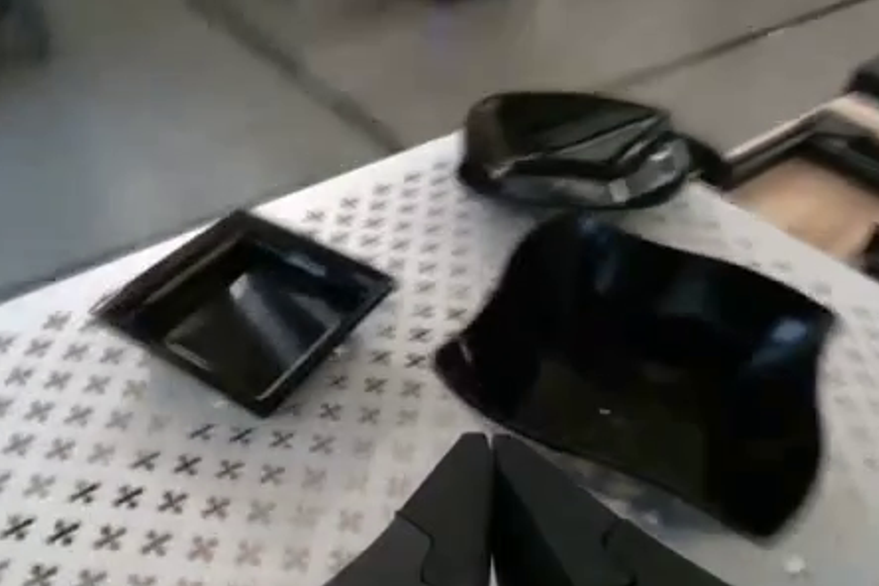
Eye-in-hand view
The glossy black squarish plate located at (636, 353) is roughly 9.1 cm across.
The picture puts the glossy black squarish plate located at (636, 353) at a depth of 20.2 cm.
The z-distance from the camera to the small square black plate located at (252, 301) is 20.3 cm.
